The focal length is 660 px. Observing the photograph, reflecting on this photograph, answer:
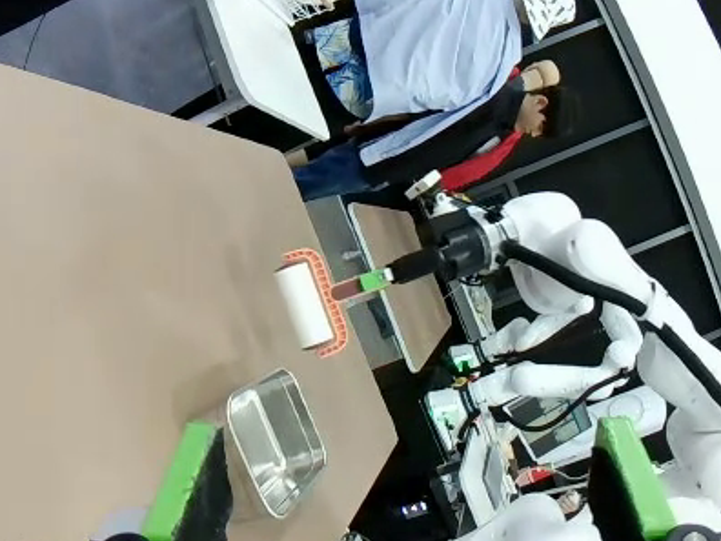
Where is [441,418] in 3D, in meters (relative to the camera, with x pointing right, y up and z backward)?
(0.263, -0.487, -2.136)

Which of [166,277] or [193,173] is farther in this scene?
[193,173]

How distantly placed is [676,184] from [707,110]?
0.56 metres

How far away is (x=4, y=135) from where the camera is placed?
19.42 inches

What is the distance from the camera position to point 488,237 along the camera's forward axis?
2.806 ft

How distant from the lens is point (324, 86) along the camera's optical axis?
205.2 centimetres

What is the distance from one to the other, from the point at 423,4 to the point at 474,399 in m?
1.30

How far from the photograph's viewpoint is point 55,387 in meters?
0.46

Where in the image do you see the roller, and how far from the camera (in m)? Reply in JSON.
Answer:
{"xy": [308, 305], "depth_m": 0.788}

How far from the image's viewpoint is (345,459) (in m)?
0.93

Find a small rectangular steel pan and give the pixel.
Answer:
[274, 443]

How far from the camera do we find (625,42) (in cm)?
388.2

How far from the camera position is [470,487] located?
2143 millimetres

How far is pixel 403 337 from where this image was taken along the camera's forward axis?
2.06 meters

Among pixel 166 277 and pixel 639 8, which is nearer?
pixel 166 277

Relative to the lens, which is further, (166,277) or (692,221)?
(692,221)

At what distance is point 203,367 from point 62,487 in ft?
0.85

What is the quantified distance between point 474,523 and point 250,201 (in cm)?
153.9

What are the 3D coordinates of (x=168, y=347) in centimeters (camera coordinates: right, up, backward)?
(-18.7, -7.5, -62.6)
